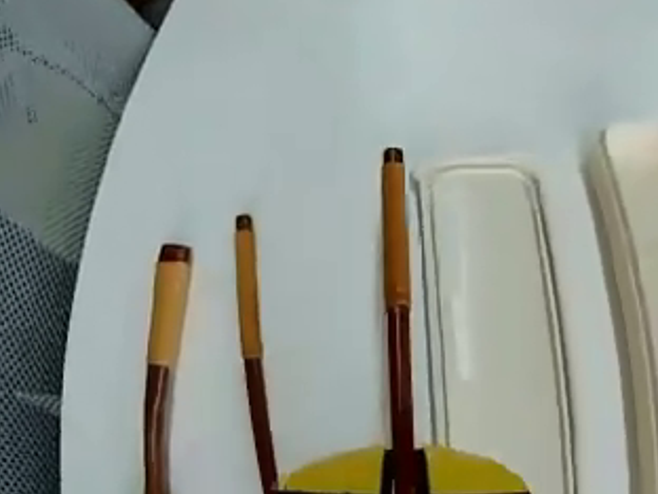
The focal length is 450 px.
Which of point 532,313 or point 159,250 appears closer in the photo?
point 532,313

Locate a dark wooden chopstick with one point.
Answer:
(393, 307)

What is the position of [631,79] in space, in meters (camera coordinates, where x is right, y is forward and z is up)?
(0.179, 0.211, 0.104)

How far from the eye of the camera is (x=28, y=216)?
206mm

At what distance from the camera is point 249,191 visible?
0.688ft

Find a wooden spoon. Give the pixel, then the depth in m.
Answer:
[155,433], 0.163 m

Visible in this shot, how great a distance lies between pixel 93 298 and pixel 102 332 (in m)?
0.019

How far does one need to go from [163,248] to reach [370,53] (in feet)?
0.500

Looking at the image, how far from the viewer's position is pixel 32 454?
7.21 inches

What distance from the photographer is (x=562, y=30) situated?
231 millimetres

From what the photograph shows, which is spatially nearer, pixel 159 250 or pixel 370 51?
pixel 159 250

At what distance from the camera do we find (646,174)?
177mm

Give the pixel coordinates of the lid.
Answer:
(494,347)

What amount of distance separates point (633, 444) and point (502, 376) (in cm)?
6.7

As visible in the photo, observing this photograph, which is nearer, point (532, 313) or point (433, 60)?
point (532, 313)

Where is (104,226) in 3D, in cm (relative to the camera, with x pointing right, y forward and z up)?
(-11.9, 21.5, 1.1)

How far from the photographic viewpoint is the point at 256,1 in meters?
0.274

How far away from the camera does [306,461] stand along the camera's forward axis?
159mm

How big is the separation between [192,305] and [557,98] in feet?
0.697

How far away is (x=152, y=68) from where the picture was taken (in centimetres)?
26.0
